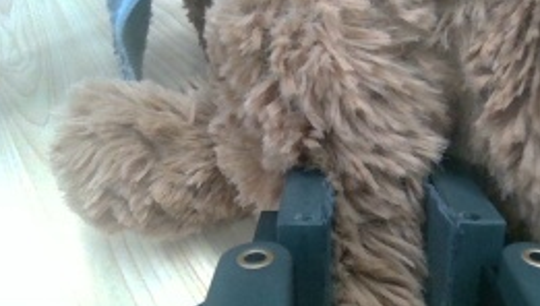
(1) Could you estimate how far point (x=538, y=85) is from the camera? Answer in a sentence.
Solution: Measured from the camera, point (x=538, y=85) is 0.072 metres away.
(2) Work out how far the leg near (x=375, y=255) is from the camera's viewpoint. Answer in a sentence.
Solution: From the viewpoint of this photo, the leg near (x=375, y=255) is 0.083 metres away.
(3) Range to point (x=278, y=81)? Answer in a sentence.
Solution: Judging by eye, point (x=278, y=81) is 0.090 metres from the camera.
